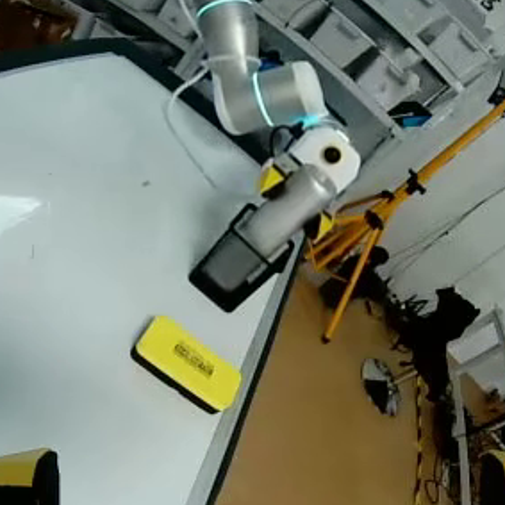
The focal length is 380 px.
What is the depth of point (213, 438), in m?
0.356
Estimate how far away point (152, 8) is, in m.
1.627
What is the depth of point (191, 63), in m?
1.732
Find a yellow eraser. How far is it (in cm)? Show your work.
Location: (166, 350)
Opposite edges: (144, 333), (233, 400)
Apparent size = sqrt((233 - 144)**2 + (400 - 333)**2) = 111 px
Real size ~ 10.9 cm
Depth = focal length * real size / apparent size = 380 * 10.9 / 111 = 37.3 cm
